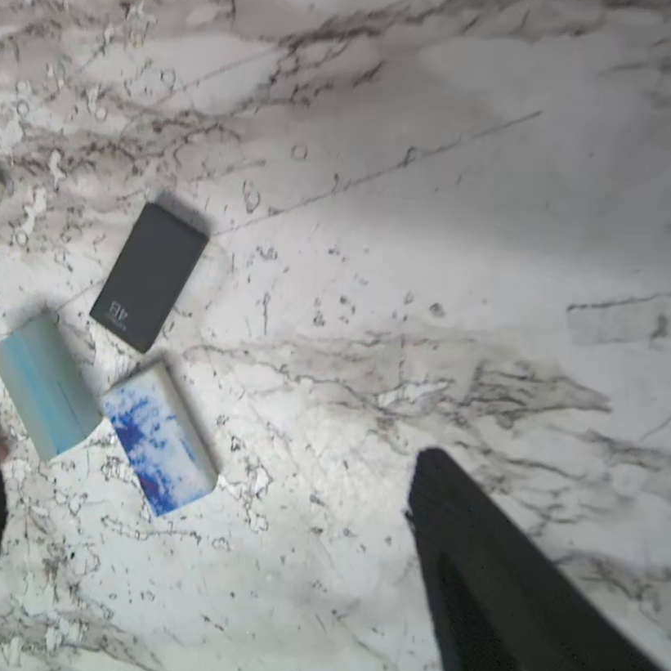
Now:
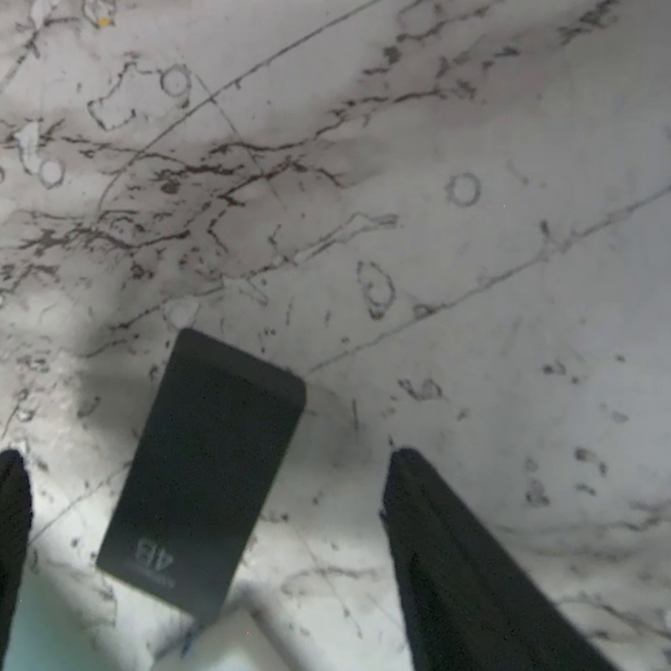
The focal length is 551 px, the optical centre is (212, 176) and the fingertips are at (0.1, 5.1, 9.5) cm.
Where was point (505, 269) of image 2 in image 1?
[315, 195]
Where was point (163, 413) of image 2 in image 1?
[134, 235]
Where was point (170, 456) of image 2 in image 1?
[134, 260]
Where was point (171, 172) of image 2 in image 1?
[159, 122]
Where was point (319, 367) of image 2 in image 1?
[218, 234]
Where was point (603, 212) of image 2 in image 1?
[365, 173]
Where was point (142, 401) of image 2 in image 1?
[125, 235]
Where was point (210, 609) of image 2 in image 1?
[141, 348]
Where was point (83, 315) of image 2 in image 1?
[104, 190]
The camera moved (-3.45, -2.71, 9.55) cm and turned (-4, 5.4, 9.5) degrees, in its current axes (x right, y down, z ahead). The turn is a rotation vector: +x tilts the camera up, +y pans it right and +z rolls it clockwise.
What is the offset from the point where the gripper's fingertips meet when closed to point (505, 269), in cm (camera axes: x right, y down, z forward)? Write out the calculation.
Same point in image 1: (315, 195)
Lens distortion: small
With the camera's turn undone = (315, 195) rotated by (4, -5.4, -9.5) degrees = (261, 144)
Disparity in x = 261 - 505 = -244 px
Pixels from centre = 261 - 212 = 49 px
Depth = (focal length × move right - pixels from centre × move ahead) / disparity = (551 × (-3.45) - 49 × 9.55) / (-244) = (-1900.95 - 467.95) / (-244) = -2368.9 / (-244) = 9.7 cm
Right of the camera = (x - centre x) × depth / focal length = (505 - 212) × 9.7 / 551 = 5.2 cm
Down from the camera = (y - centre y) × depth / focal length = (269 - 176) × 9.7 / 551 = 1.6 cm
Offset = (right, down, depth) - fingertips = (5.2, 1.6, 9.7) - (0.1, 5.1, 9.5) = (5.1, -3.5, 0.2) cm
Between the fingers? no
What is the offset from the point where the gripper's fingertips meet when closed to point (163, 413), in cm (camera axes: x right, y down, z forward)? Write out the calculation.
Same point in image 1: (134, 235)
Lens distortion: small
With the camera's turn undone = (134, 235) rotated by (4, -5.4, -9.5) degrees = (89, 214)
Disparity in y = 214 - 413 = -199 px
Pixels from centre = 214 - 176 = 38 px
Depth = (focal length × move down - pixels from centre × move ahead) / disparity = (551 × (-2.71) - 38 × 9.55) / (-199) = (-1493.21 - 362.9) / (-199) = -1856.11 / (-199) = 9.3 cm
Right of the camera ≈ -0.8 cm
Down from the camera ≈ 3.7 cm
Offset = (right, down, depth) - fingertips = (-0.8, 3.7, 9.3) - (0.1, 5.1, 9.5) = (-0.9, -1.4, -0.2) cm
Between the fingers? maybe
